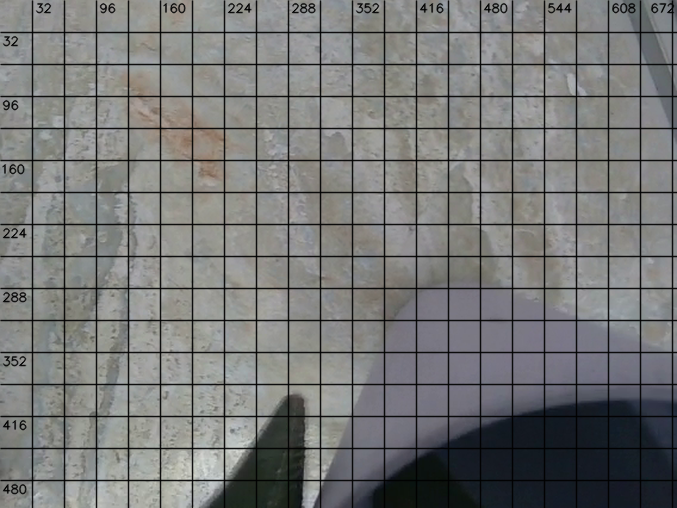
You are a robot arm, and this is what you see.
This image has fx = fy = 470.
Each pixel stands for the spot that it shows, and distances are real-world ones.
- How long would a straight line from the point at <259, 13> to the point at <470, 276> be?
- I'd say 13.5 centimetres.
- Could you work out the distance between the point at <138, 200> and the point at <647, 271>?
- Somewhere around 20.6 centimetres.
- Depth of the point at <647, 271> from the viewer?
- Somewhere near 18.7 centimetres.
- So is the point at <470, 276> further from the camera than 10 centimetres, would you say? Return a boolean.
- True
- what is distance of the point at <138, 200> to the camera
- Estimated at 18.5 centimetres.
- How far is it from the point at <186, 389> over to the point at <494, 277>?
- I get 13.0 centimetres.
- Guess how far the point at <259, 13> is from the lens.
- 18.5 centimetres or so.
